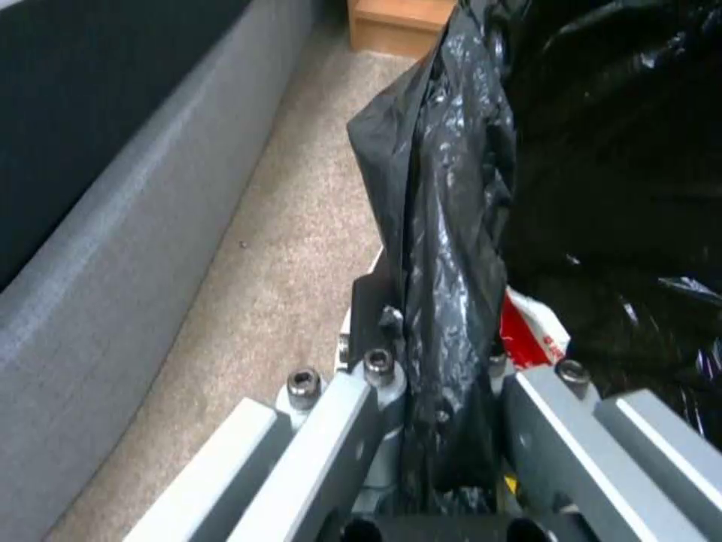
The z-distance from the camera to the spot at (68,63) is 330 millimeters.
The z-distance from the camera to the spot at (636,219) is 232 millimeters.
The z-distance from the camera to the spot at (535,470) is 87 millimeters.
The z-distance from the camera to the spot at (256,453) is 79 millimeters.
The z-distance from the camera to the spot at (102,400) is 415 millimeters.
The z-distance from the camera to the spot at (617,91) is 187 millimeters.
